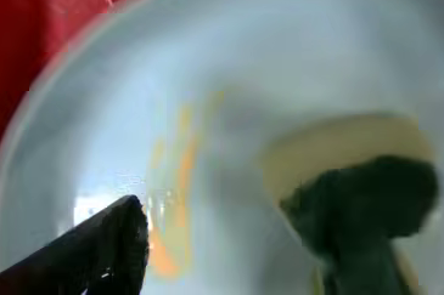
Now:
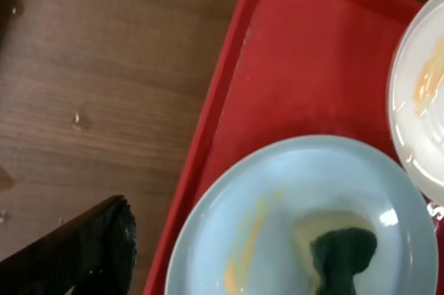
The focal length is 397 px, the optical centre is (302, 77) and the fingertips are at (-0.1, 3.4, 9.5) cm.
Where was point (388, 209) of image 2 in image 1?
out of view
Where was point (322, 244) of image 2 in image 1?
[307, 207]
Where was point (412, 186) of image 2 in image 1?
out of view
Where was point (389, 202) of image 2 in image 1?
out of view
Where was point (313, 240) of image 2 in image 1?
[287, 198]
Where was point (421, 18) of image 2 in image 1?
out of view
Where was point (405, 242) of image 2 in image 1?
out of view
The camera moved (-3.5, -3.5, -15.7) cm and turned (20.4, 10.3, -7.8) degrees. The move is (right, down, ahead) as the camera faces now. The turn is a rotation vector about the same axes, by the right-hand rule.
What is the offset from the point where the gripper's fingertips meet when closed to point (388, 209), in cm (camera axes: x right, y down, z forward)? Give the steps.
Same point in image 1: out of view, so can't triangulate
Estimated depth ≈ 28.5 cm
Right of the camera = (x − centre x) × depth / focal length = (388 − 302) × 28.5 / 397 = 6.2 cm
Down from the camera = (y − centre y) × depth / focal length = (209 − 77) × 28.5 / 397 = 9.5 cm
From the fingertips = (right, down, depth) − fingertips = (6.2, 9.5, 28.5) − (-0.1, 3.4, 9.5) = (6.3, 6.1, 19.0) cm
Between the fingers? no
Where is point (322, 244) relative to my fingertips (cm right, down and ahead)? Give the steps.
Same point in image 1: (307, 207)
Lens distortion: small
With the camera's turn undone = (307, 207) rotated by (-20.4, -10.3, 7.8) degrees = (194, 392)
Disparity in y = 392 − 244 = 148 px
Pixels from centre = 392 − 77 = 315 px
Depth = (focal length × move down − pixels from centre × move ahead) / disparity = (397 × (-3.5) − 315 × (-15.7)) / 148 = (-1389.5 − (-4945.5)) / 148 = 3556 / 148 = 24.0 cm
Right of the camera = (x − centre x) × depth / focal length = (322 − 302) × 24.0 / 397 = 1.2 cm
Down from the camera = (y − centre y) × depth / focal length = (244 − 77) × 24.0 / 397 = 10.1 cm
From the fingertips = (right, down, depth) − fingertips = (1.2, 10.1, 24.0) − (-0.1, 3.4, 9.5) = (1.3, 6.7, 14.5) cm
Between the fingers? no
